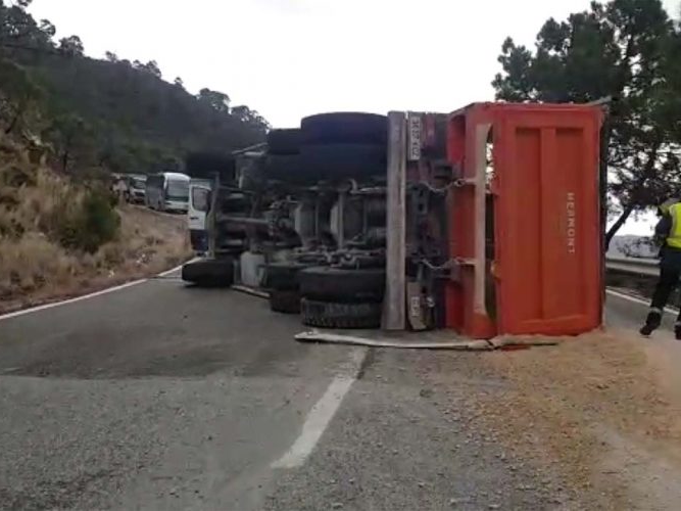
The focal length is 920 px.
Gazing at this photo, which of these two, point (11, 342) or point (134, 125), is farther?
point (134, 125)

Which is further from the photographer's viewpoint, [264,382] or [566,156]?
[566,156]

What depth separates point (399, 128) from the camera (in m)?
8.54

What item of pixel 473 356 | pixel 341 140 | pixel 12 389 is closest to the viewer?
pixel 12 389

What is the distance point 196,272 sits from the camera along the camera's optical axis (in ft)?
46.7

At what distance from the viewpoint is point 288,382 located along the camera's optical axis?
20.4 ft

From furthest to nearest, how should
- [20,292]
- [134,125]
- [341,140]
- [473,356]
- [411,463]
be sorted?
1. [134,125]
2. [20,292]
3. [341,140]
4. [473,356]
5. [411,463]

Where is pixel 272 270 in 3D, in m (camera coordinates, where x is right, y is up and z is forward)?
(-0.79, -0.17, 10.58)

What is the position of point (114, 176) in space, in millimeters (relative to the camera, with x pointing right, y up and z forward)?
(-12135, 4256, 49312)

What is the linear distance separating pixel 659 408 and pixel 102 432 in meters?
3.35

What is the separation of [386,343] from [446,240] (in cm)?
136

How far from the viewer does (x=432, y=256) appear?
865cm

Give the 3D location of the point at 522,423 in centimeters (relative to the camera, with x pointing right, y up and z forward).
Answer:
(106, -98, 531)

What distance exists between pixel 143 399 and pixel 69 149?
40.2 meters

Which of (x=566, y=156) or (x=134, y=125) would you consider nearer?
(x=566, y=156)

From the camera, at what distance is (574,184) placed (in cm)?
818

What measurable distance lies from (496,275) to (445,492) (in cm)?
398

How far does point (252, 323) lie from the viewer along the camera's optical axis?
31.1ft

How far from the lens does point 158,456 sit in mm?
4540

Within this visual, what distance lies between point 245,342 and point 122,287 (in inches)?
288

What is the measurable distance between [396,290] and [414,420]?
10.7 ft

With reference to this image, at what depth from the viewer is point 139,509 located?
3846 millimetres

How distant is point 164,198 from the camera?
48860 mm
